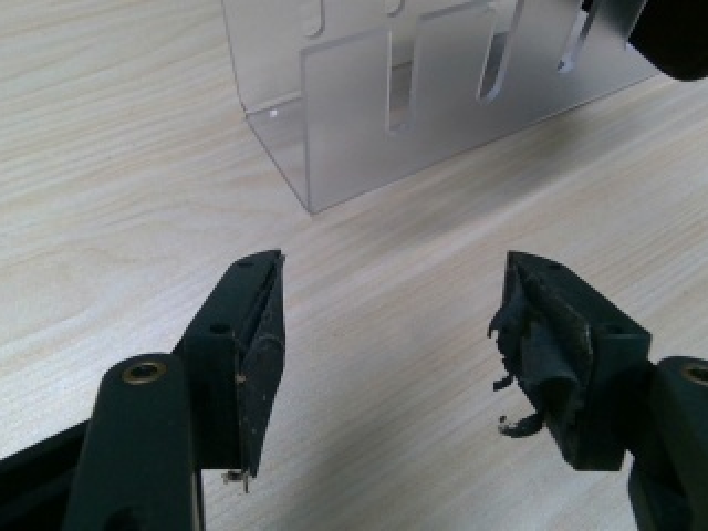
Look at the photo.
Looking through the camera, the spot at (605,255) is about 0.18 metres away.
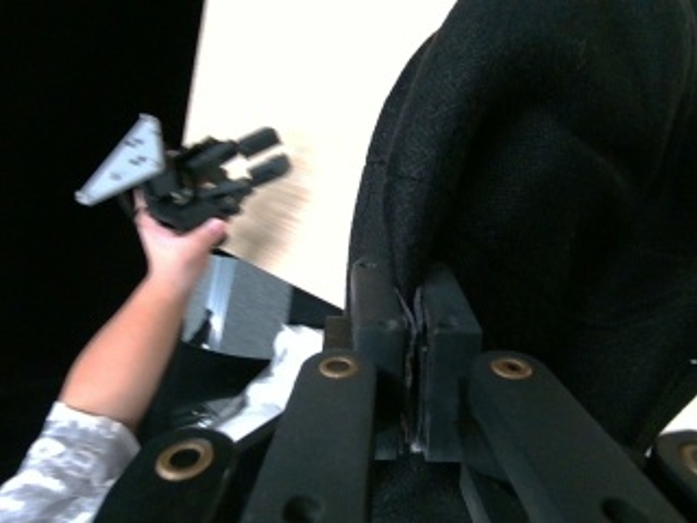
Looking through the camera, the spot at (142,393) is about 0.53 metres away.
